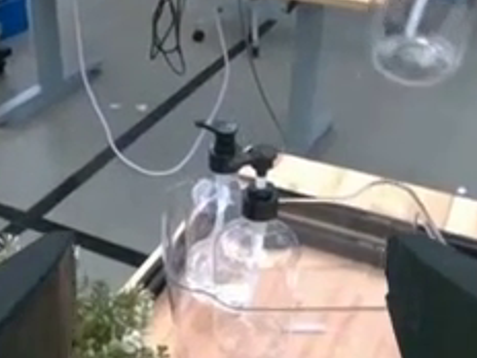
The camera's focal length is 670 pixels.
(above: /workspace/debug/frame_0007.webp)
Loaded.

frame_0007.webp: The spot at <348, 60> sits 352 cm from the camera.
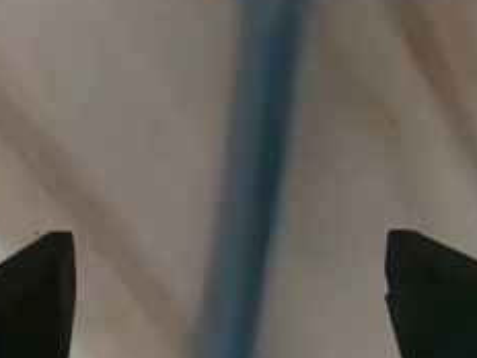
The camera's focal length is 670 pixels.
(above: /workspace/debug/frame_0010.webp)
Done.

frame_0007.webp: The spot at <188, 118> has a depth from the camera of 294 cm.
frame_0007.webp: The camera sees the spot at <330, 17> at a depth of 402 cm.
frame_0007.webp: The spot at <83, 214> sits 227 cm from the camera.
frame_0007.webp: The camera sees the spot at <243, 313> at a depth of 61 cm.
